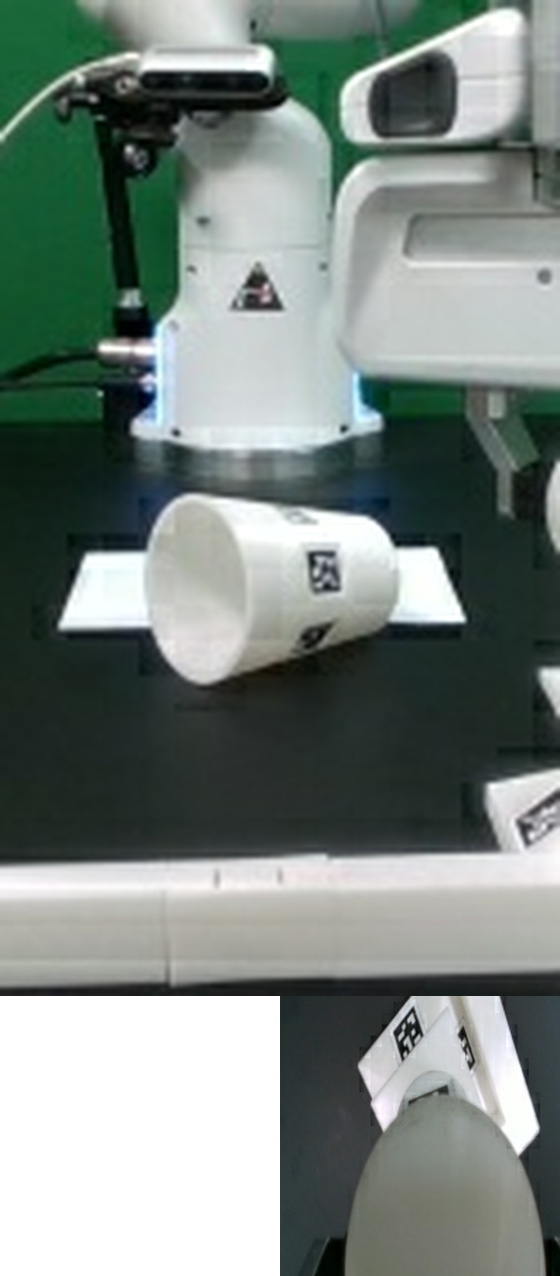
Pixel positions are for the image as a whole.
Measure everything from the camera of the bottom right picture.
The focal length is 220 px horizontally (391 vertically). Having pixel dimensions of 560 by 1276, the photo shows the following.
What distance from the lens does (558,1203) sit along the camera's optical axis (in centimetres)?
22.1

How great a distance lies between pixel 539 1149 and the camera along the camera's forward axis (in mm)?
211

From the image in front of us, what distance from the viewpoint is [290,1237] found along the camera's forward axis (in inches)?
8.90

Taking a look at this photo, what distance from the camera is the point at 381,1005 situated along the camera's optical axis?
0.625 feet

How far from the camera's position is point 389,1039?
0.608 feet

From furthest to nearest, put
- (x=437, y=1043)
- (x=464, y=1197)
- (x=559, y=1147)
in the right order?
(x=559, y=1147)
(x=437, y=1043)
(x=464, y=1197)

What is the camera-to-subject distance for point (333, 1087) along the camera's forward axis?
0.202 meters

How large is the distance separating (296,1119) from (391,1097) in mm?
113

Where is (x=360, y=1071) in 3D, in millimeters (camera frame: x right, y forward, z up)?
(-53, 199, 32)

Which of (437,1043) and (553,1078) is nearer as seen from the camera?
(437,1043)

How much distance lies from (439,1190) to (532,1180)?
0.183 meters

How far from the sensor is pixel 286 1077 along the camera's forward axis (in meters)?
0.200

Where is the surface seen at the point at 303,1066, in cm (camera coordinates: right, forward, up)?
(-10.1, 19.8, 3.4)

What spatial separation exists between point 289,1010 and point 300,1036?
1.4cm

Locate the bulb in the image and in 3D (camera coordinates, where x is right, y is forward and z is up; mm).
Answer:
(439, 1192), at (6, 68, -10)

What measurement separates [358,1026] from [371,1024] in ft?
0.035

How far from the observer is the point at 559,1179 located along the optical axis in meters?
0.216

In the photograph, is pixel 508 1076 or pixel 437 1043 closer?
pixel 437 1043
